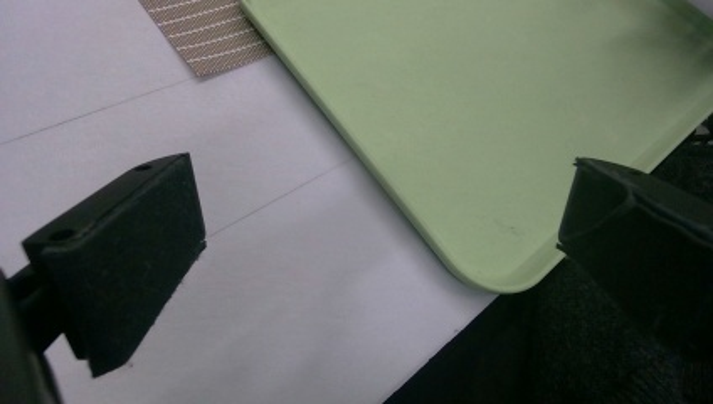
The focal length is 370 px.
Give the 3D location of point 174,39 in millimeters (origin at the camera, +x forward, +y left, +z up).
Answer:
(221, 112, 99)

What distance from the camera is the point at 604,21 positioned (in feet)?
1.05

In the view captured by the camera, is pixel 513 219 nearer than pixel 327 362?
No

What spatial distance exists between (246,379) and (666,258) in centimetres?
14.8

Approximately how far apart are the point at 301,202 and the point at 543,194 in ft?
0.48

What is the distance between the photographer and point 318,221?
18.9cm

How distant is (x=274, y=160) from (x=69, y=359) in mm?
123

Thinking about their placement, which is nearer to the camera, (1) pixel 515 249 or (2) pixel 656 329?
(2) pixel 656 329

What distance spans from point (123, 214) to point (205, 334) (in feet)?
0.36

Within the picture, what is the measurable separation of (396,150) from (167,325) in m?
0.15

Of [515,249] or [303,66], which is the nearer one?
[515,249]

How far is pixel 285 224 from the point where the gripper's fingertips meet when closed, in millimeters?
88

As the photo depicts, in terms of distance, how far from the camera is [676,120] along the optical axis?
280mm

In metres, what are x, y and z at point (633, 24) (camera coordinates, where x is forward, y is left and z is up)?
(0.327, -0.250, 0.161)

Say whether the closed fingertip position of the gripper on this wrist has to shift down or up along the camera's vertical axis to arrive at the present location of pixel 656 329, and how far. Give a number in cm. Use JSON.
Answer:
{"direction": "down", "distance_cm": 2.7}

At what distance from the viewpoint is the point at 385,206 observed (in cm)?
20.2

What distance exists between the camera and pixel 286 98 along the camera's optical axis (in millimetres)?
220

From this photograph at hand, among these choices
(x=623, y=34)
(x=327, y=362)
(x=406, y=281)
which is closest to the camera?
(x=327, y=362)

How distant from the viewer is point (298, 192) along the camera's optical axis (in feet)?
0.64

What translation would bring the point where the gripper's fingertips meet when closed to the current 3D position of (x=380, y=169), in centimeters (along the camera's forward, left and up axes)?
(9.3, -0.8, 1.3)

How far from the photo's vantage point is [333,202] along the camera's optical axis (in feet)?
0.64

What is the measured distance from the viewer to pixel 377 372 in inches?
6.39

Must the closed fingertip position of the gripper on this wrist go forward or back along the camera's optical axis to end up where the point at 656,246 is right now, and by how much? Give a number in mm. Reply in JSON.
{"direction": "back", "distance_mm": 45}

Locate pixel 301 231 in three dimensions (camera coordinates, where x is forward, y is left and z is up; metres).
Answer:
(0.185, 0.028, -0.015)

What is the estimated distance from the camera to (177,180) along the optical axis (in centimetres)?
7.7

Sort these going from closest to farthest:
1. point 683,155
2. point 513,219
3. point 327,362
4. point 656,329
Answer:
point 656,329, point 327,362, point 513,219, point 683,155

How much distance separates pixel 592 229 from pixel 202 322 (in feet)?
0.49
